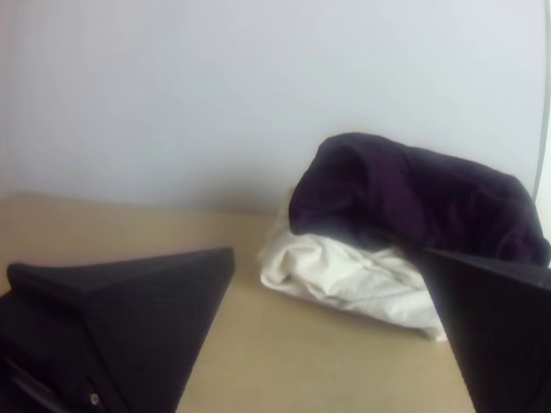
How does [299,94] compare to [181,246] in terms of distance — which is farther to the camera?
[299,94]

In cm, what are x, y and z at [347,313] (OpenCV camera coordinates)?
(7.5, 12.0, 31.4)

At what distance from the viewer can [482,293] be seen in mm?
62

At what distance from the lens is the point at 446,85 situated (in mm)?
548

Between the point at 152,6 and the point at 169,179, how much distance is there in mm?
447

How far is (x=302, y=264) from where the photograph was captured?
264 millimetres

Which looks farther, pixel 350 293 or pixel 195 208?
pixel 195 208

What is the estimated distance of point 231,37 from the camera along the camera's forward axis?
1.957 feet

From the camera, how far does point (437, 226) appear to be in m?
0.244

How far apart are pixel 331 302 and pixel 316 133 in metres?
0.445

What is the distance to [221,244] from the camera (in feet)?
1.577

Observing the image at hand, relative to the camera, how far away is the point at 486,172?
231 millimetres

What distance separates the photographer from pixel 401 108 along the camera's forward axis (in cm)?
58.9

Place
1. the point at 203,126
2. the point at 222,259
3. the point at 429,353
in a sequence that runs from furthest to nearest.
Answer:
1. the point at 203,126
2. the point at 429,353
3. the point at 222,259

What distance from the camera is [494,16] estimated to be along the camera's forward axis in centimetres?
45.6

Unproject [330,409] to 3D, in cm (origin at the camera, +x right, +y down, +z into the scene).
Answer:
(3.5, 16.4, 20.0)

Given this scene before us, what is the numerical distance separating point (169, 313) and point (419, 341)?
0.269 m

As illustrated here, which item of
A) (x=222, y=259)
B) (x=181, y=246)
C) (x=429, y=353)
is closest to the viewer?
(x=222, y=259)

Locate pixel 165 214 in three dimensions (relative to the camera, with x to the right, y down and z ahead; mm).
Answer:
(-228, 19, 600)

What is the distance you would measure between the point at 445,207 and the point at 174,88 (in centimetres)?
64.3

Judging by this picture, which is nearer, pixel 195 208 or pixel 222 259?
pixel 222 259

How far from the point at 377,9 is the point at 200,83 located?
16.96 inches

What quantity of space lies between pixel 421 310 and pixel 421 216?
8.6 centimetres
